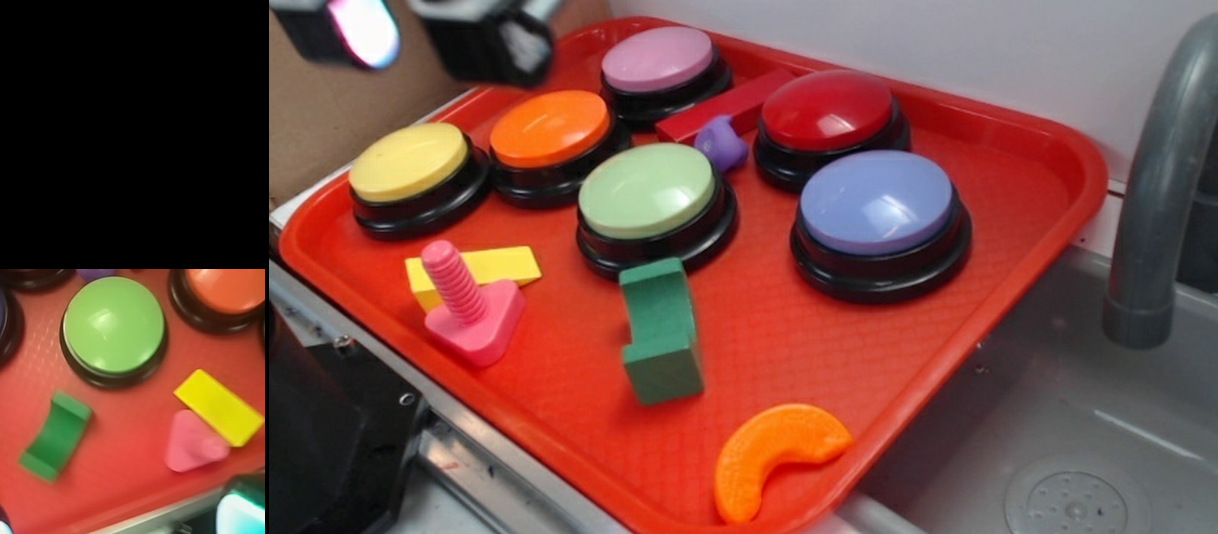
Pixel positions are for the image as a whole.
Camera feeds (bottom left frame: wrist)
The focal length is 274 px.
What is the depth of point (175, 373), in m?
0.241
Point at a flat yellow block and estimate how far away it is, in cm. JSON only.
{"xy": [218, 407], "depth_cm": 22.1}
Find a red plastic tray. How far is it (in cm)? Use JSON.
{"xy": [117, 458], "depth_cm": 23.4}
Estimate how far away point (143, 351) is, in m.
0.212
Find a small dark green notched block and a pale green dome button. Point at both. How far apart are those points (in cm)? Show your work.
Small dark green notched block: pixel (56, 435), depth: about 22.4 cm
Pale green dome button: pixel (113, 327), depth: about 21.1 cm
Gap in the image plane: about 9.7 cm
Depth gap = 22.4 - 21.1 = 1.3 cm
Straight-line distance = sqrt(gap in the image plane^2 + depth gap^2) = sqrt(9.7^2 + 1.3^2) = 9.8 cm
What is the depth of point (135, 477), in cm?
23.3
